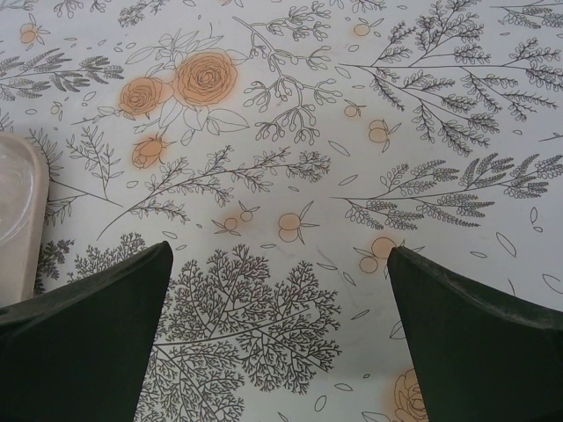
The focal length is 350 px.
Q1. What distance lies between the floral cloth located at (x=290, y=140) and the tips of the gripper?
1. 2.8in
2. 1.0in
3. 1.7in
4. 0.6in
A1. 1

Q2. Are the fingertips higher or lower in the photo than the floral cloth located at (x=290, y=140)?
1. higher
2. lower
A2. 2

